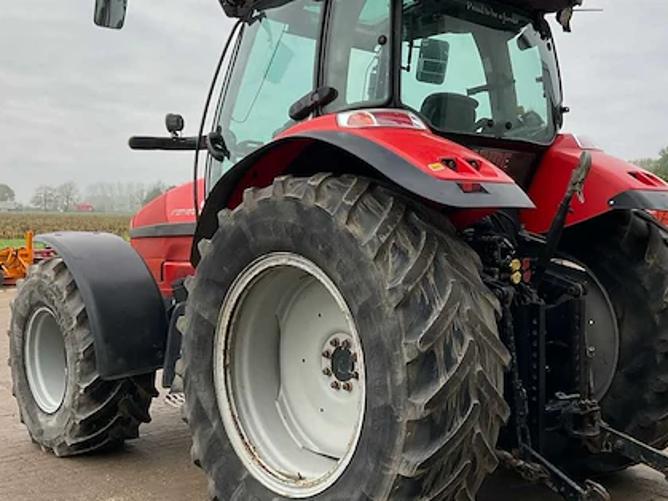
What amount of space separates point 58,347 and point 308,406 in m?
2.17

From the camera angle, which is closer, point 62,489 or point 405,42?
point 405,42

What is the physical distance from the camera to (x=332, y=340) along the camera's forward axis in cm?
335

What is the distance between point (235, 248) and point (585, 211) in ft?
5.09

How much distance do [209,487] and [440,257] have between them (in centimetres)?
144

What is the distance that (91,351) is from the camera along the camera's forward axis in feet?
14.5

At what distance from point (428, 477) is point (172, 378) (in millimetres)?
2006

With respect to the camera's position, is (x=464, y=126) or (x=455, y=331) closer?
(x=455, y=331)

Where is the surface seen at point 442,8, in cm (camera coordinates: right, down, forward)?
(46, -102, 341)

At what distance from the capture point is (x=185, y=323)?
3480 millimetres

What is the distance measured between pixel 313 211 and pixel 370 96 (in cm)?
69

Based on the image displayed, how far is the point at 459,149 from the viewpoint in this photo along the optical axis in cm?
288

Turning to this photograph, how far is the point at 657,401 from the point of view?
3582mm

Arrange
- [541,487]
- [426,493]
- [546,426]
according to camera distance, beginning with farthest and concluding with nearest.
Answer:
[541,487] > [546,426] > [426,493]

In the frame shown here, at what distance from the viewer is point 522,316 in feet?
10.3

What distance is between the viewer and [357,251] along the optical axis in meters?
2.76

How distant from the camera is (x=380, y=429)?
8.76 ft

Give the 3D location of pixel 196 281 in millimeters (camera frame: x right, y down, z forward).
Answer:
(-571, 130, 3451)

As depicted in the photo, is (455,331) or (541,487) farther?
(541,487)

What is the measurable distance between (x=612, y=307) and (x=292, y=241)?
5.36 ft

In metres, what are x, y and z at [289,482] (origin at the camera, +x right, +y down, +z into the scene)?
(-0.17, 0.89, 3.14)

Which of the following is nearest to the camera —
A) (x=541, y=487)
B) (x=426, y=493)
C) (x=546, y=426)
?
(x=426, y=493)

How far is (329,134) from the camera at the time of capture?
2957 mm
